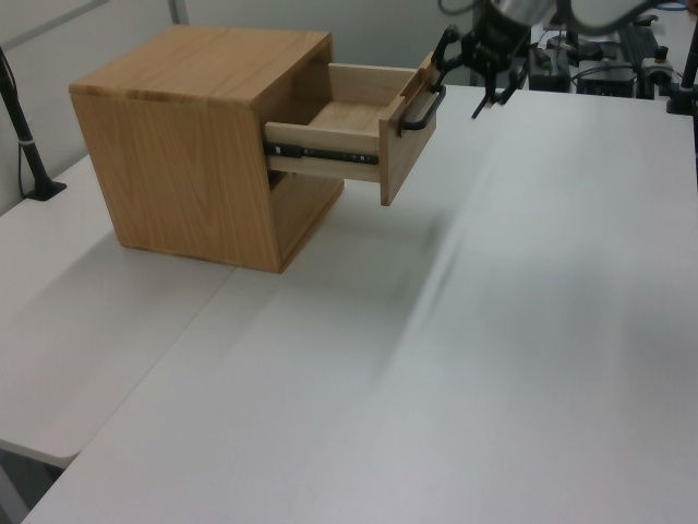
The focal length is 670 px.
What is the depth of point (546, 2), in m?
0.924
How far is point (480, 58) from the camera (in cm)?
101.8
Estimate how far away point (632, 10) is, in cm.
80.3
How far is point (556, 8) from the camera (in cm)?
94.9
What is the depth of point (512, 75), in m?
1.022
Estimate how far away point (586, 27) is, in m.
0.831
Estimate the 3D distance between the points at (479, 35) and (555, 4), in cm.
11.2
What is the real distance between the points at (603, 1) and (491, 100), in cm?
27.0
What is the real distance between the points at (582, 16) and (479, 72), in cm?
23.0
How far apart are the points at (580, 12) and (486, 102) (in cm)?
25.6
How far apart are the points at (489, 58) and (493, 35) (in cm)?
5.1
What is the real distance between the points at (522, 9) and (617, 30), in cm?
14.9
